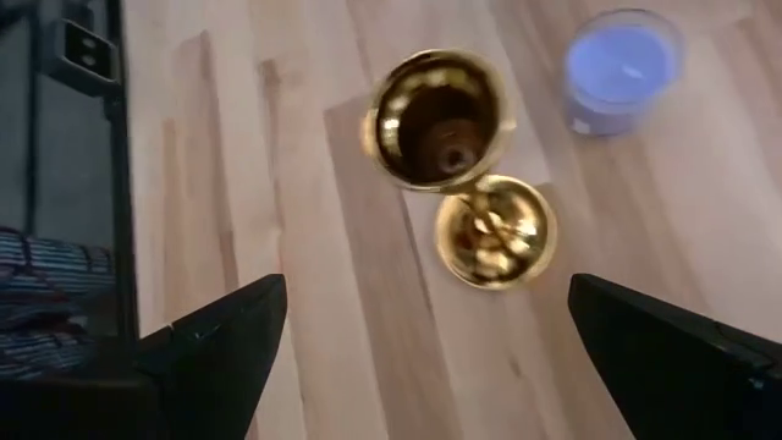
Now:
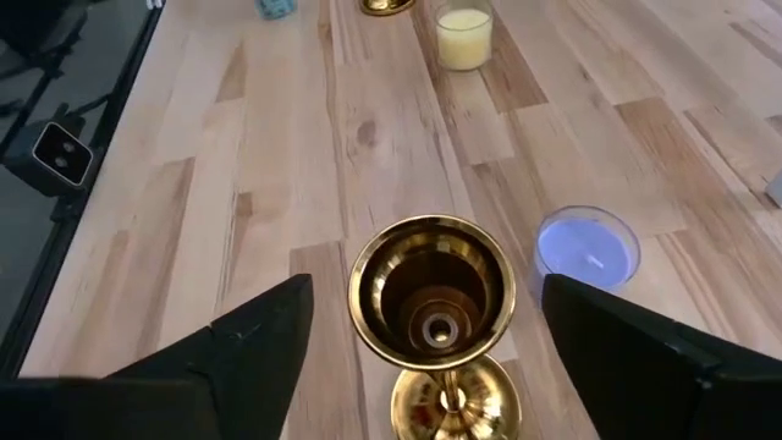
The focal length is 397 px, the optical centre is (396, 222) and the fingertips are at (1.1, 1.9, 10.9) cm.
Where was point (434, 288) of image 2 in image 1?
[445, 122]
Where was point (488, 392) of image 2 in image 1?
[522, 214]
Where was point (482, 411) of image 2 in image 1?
[515, 229]
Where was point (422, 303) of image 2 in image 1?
[437, 139]
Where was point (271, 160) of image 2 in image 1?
[284, 19]
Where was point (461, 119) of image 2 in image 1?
out of view
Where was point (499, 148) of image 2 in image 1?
out of view
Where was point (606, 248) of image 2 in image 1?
[646, 56]
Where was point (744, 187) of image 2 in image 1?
out of view
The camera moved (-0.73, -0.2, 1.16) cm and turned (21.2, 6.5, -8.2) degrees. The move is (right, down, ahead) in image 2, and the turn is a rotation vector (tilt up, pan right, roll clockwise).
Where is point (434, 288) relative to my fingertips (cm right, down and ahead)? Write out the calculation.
In image 1: (445, 122)
Lens distortion: small
Without the rotation = (445, 122) rotated by (-21.2, -6.5, 8.2) degrees = (402, 276)
Shift in x = 402 - 434 = -32 px
Pixels from centre = 402 - 396 = 6 px
Depth = (focal length · move right - pixels from centre · move ahead) / shift = (397 · (-0.73) - 6 · 1.16) / (-32) = (-289.81 - 6.96) / (-32) = -296.77 / (-32) = 9.3 cm
Right of the camera = (x - centre x) · depth / focal length = (434 - 396) · 9.3 / 397 = 0.9 cm
Down from the camera = (y - centre y) · depth / focal length = (288 - 222) · 9.3 / 397 = 1.5 cm
Offset = (right, down, depth) - fingertips = (0.9, 1.5, 9.3) - (1.1, 1.9, 10.9) = (-0.2, -0.4, -1.6) cm
Would closing now pinch that exact spot? yes
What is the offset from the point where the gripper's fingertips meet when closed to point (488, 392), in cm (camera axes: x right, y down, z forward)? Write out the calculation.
In image 1: (522, 214)
Lens distortion: small
Without the rotation = (522, 214) rotated by (-21.2, -6.5, 8.2) degrees = (470, 381)
Shift in x = 470 - 488 = -18 px
Pixels from centre = 470 - 396 = 74 px
Depth = (focal length · move right - pixels from centre · move ahead) / shift = (397 · (-0.73) - 74 · 1.16) / (-18) = (-289.81 - 85.84) / (-18) = -375.65 / (-18) = 20.9 cm
Right of the camera ≈ 4.9 cm
Down from the camera ≈ 9.1 cm
Offset = (right, down, depth) - fingertips = (4.9, 9.1, 20.9) - (1.1, 1.9, 10.9) = (3.8, 7.2, 10.0) cm
Would closing now pinch that exact spot? no
